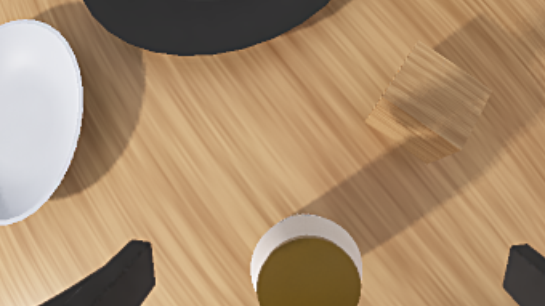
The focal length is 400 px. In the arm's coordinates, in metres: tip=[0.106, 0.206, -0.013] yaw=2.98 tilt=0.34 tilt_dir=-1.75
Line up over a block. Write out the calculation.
Block: at (430, 106)
Spot straight below the gripper: (335, 276)
Error right in the image ≈ 0.051 m
Error up in the image ≈ 0.069 m
Image right, in the arm's axes = (cos(yaw), sin(yaw)) = (cos(2.98), sin(2.98)) = (-0.987, 0.161)
Image up, in the arm's axes = (-sin(yaw), cos(yaw)) = (-0.161, -0.987)
Move = error right × image right + error up × image up = 0.051 × (-0.987, 0.161) + 0.069 × (-0.161, -0.987) = (-0.061, -0.060) m
Goal = tip + move = (0.106, 0.206) + (-0.061, -0.060) = (0.045, 0.146) m
Length of the move = √((-0.061)² + (-0.060)²) = 0.086 m
Already lined up (within 0.02 m)? 0.086 ≥ 0.02, so no
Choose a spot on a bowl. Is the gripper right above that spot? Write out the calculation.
Bowl: at (10, 122)
Spot straight below the gripper: (335, 276)
Error right in the image ≈ -0.221 m
Error up in the image ≈ 0.060 m
Image right, in the arm's axes = (cos(yaw), sin(yaw)) = (cos(2.98), sin(2.98)) = (-0.987, 0.161)
Image up, in the arm's axes = (-sin(yaw), cos(yaw)) = (-0.161, -0.987)
Move = error right × image right + error up × image up = -0.221 × (-0.987, 0.161) + 0.060 × (-0.161, -0.987) = (0.208, -0.095) m
Goal = tip + move = (0.106, 0.206) + (0.208, -0.095) = (0.314, 0.111) m
Length of the move = √(0.208² + (-0.095)²) = 0.229 m
Lined up (within 0.02 m)? 0.229 ≥ 0.02, so no
